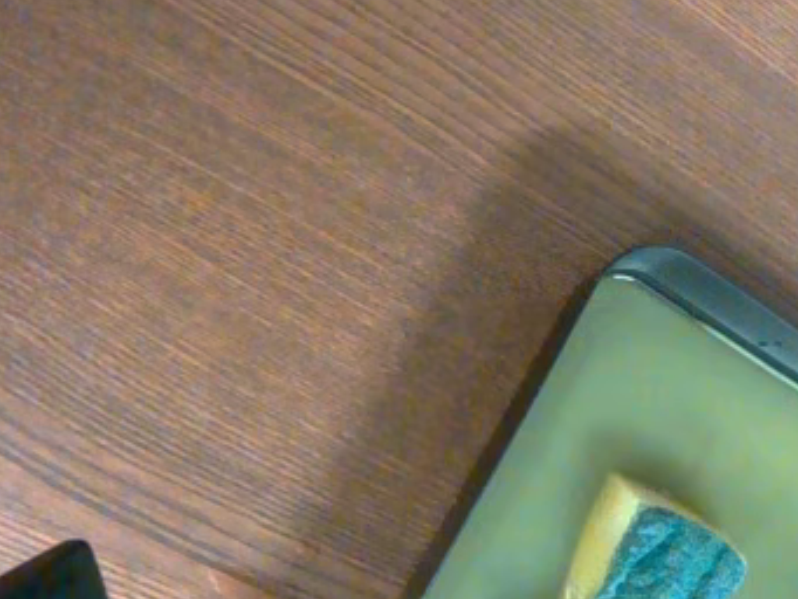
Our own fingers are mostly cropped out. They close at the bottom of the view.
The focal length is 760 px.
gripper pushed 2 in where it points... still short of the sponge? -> yes
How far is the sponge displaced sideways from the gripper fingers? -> right: 2.4 in
